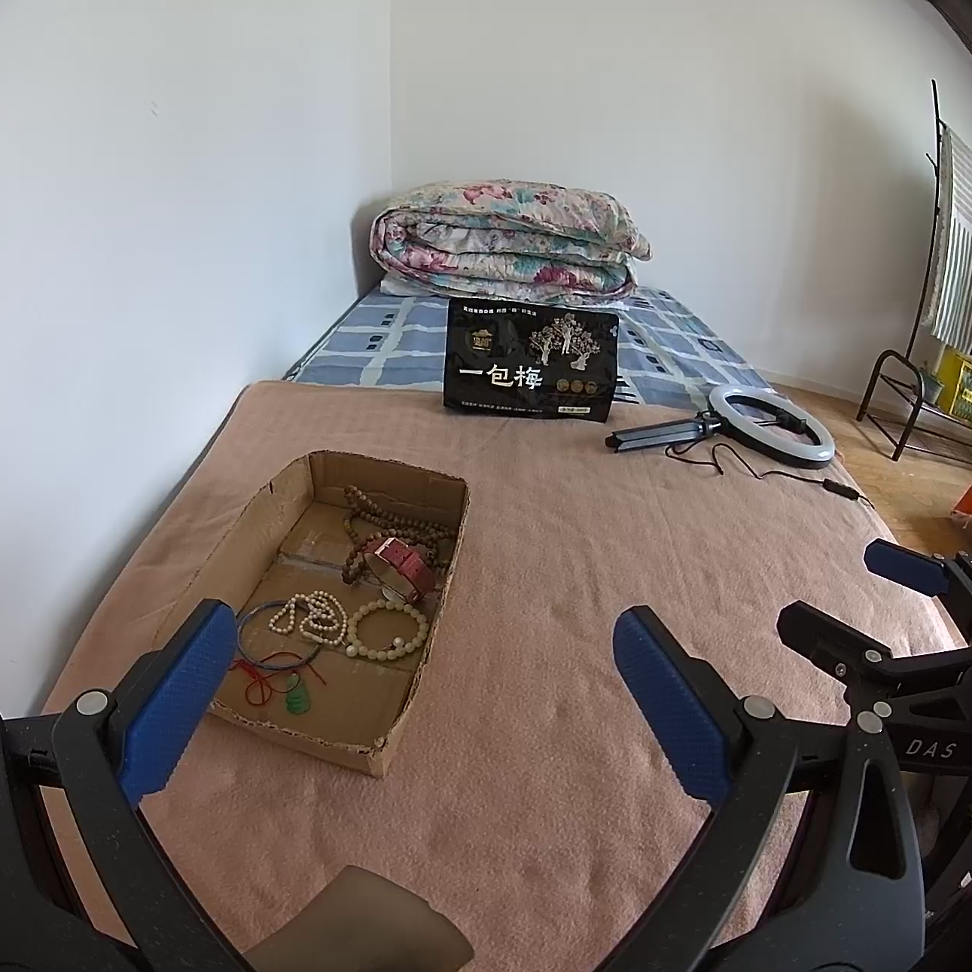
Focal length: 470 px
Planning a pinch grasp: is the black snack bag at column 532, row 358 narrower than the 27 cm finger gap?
Yes
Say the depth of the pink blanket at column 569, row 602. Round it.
About 37 cm
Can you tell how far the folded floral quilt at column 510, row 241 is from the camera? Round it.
About 108 cm
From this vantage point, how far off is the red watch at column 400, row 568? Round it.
About 33 cm
